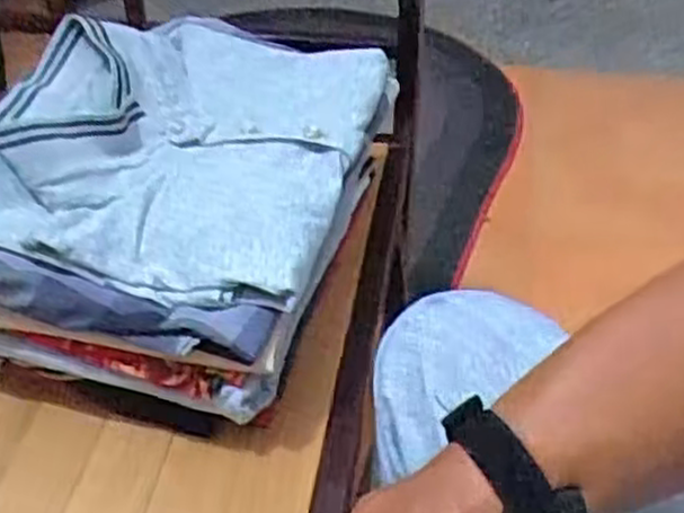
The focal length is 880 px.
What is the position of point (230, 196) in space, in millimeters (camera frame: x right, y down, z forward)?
(-73, -39, 571)

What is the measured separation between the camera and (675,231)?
1.629 m

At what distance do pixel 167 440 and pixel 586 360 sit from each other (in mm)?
310

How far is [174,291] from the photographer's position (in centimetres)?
53.5

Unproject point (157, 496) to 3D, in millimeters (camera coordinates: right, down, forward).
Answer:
(-116, 151, 551)

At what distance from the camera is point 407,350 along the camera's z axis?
1.873ft

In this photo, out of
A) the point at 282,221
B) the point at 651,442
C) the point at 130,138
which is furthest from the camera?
the point at 130,138

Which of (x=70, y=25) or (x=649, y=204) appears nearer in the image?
(x=70, y=25)

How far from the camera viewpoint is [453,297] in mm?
592

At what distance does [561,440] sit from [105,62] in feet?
1.499

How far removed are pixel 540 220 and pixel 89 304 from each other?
3.706ft

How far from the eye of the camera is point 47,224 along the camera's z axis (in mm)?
563

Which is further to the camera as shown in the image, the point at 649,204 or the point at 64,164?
the point at 649,204

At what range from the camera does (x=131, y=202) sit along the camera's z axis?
23.18 inches

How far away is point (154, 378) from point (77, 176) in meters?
0.148

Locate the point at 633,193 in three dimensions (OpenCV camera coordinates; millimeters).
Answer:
(524, -114, 1599)

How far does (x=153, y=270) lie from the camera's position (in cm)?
54.5

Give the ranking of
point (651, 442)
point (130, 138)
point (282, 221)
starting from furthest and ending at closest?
point (130, 138), point (282, 221), point (651, 442)

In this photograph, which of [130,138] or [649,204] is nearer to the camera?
[130,138]

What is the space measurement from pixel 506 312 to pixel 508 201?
970mm

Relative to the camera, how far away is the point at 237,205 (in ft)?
1.850

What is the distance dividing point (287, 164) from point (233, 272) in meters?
0.099

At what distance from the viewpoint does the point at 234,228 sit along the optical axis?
54.8cm
